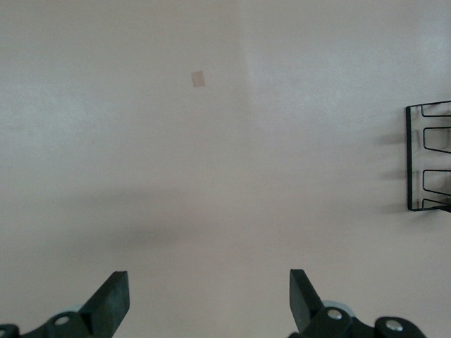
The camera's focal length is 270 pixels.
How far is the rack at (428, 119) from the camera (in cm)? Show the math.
Real span ≈ 22.9 cm
Edges: (428, 103), (428, 209)
Span in pixels = 209 - 103 = 106 px
Depth = focal length × real span / span in pixels = 270 × 22.9 / 106 = 58.3 cm
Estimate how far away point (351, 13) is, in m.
0.54
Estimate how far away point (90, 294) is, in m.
0.61
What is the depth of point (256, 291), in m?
0.62
